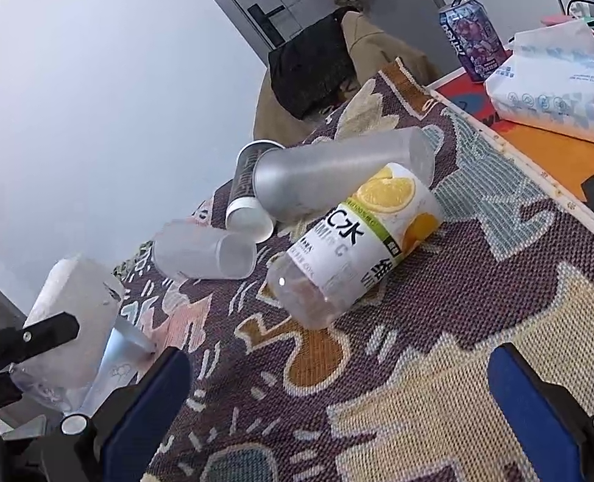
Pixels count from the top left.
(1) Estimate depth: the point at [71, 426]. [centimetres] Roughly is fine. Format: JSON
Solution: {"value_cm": 7}
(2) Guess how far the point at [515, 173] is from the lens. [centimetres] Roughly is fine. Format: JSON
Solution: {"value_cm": 26}
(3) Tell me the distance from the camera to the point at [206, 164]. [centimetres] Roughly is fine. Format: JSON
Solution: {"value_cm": 191}
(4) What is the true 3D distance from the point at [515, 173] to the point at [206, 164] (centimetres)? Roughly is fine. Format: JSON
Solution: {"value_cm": 181}
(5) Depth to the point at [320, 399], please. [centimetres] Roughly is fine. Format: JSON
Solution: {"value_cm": 24}
